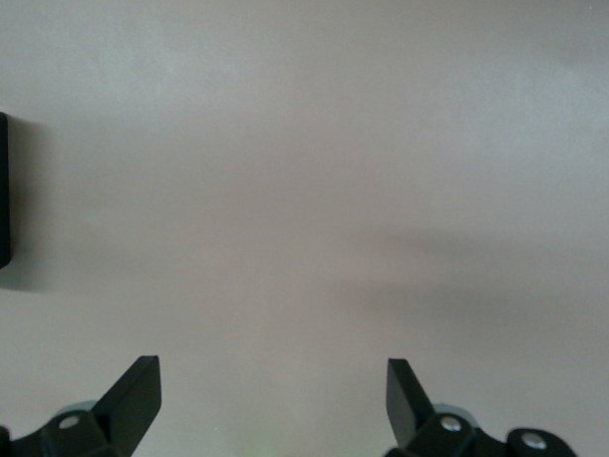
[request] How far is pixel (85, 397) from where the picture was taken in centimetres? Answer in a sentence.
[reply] The distance between the lens and pixel (85, 397) is 61.3 centimetres.
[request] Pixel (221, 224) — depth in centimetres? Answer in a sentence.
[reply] Measured from the camera, pixel (221, 224) is 55.1 centimetres away.
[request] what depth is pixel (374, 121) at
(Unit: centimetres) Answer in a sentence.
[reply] From the viewpoint of this photo, pixel (374, 121) is 52.0 centimetres away.
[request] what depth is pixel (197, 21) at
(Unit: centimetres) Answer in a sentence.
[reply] In this image, the depth of pixel (197, 21) is roughly 49.1 centimetres.
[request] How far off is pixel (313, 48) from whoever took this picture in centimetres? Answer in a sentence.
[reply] In camera coordinates, pixel (313, 48) has a depth of 49.9 centimetres.
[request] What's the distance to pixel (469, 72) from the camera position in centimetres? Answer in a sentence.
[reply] Pixel (469, 72) is at a depth of 50.6 centimetres.
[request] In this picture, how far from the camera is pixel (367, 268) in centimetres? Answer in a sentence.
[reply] The photo places pixel (367, 268) at a depth of 56.7 centimetres.
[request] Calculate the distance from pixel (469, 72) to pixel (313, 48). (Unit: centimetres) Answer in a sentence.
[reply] As the crow flies, pixel (469, 72) to pixel (313, 48) is 20.9 centimetres.
